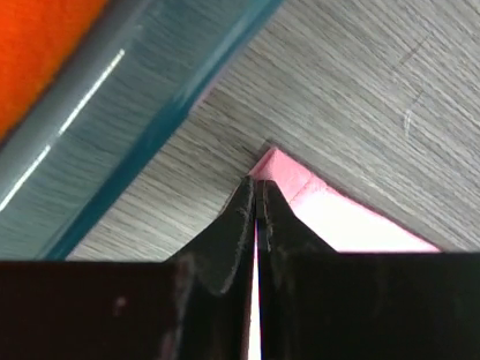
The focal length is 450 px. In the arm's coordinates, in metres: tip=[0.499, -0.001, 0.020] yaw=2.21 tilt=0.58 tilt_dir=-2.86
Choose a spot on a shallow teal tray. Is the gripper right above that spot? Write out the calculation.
Shallow teal tray: pixel (187, 50)
Spot straight below the gripper: (254, 181)
Offset right in the picture ≈ -0.019 m
Offset up in the picture ≈ 0.044 m
Picture right, in the arm's axes = (cos(yaw), sin(yaw)) = (cos(2.21), sin(2.21)) = (-0.597, 0.803)
Picture up, in the arm's axes = (-sin(yaw), cos(yaw)) = (-0.803, -0.597)
Move = offset right × picture right + offset up × picture up = -0.019 × (-0.597, 0.803) + 0.044 × (-0.803, -0.597) = (-0.024, -0.042) m
Goal = tip + move = (0.499, -0.001) + (-0.024, -0.042) = (0.475, -0.043) m
Length of the move = √((-0.024)² + (-0.042)²) = 0.048 m
Lined up (within 0.02 m)? 0.048 ≥ 0.02, so no
